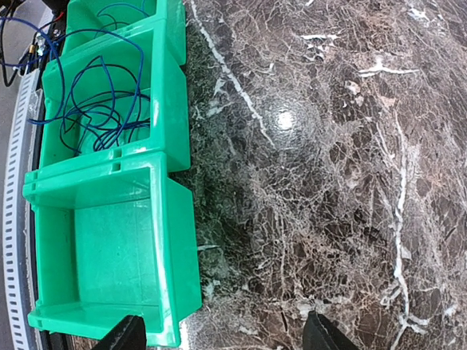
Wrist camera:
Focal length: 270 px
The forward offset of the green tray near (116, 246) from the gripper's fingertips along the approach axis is 14 centimetres.
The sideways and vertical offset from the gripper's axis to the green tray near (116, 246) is 10 centimetres to the left and 7 centimetres down.
